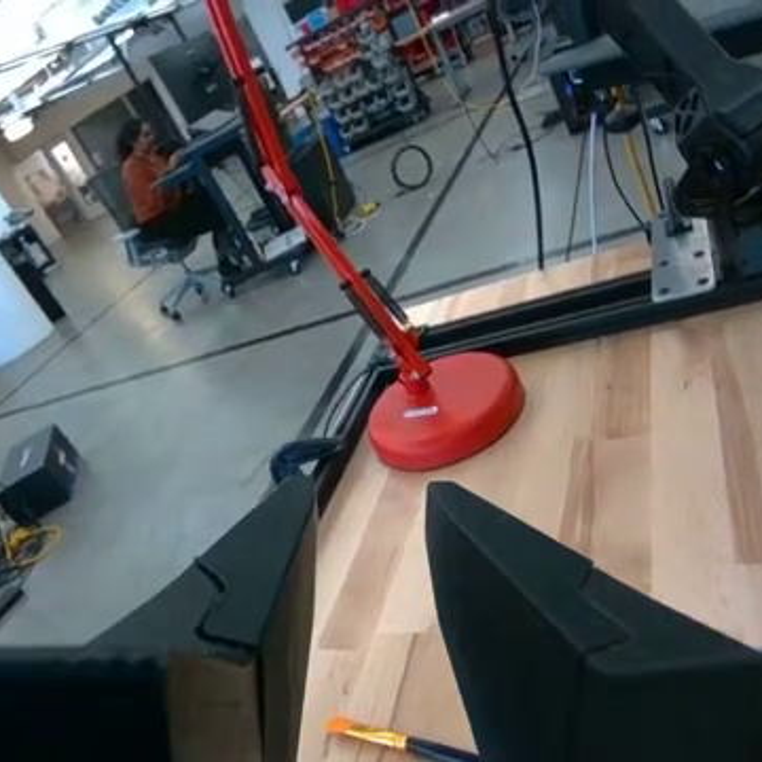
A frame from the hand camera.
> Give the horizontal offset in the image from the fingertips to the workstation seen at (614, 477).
Roughly 8.0 in right.
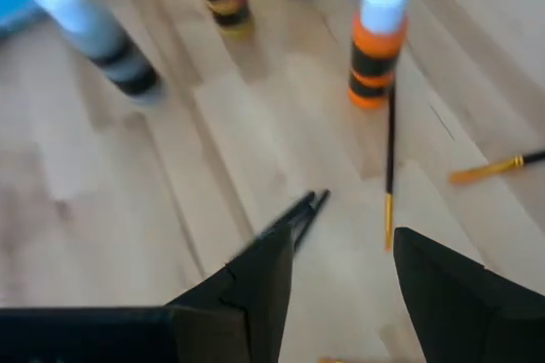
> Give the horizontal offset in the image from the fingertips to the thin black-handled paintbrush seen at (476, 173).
Roughly 4.3 in right.
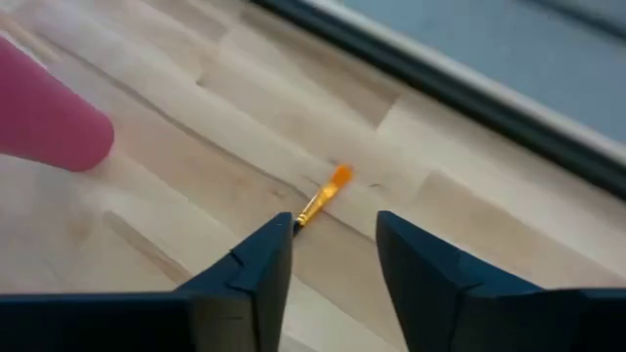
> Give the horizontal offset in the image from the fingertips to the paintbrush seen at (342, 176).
Roughly 0.6 in right.
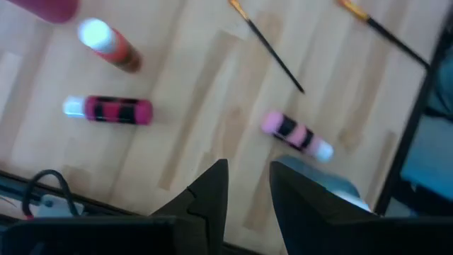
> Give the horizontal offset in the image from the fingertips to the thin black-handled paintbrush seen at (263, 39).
Roughly 1.5 in right.
